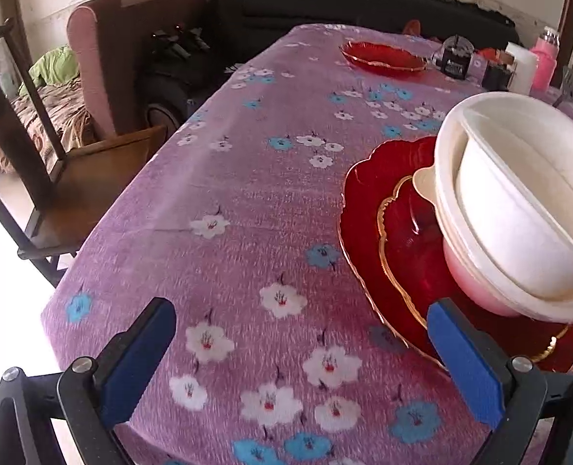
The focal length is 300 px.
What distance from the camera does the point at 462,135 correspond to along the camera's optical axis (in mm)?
140

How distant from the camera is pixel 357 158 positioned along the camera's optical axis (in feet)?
0.88

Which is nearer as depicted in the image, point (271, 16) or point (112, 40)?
point (112, 40)

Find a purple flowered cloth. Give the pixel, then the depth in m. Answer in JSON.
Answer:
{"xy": [254, 200], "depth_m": 0.223}

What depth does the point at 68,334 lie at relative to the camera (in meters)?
0.15

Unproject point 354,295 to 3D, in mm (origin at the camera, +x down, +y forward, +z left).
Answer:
(38, 170, -40)

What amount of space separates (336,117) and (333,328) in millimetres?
256

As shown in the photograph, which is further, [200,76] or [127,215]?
[200,76]

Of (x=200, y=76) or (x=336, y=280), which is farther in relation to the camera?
(x=200, y=76)

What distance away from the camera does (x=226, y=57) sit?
1.43 m

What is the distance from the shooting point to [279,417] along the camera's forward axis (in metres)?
0.12

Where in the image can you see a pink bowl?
(470, 281)

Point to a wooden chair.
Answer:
(25, 157)

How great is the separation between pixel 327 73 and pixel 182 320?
408mm

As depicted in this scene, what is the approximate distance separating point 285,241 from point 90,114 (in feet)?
4.70

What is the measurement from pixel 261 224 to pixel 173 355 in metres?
0.11

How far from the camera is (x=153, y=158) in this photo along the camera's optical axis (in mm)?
267

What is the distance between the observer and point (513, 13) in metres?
1.06

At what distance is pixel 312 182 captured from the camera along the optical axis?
24.2 cm

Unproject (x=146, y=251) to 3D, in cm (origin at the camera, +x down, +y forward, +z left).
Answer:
(1.4, 18.7, 9.5)
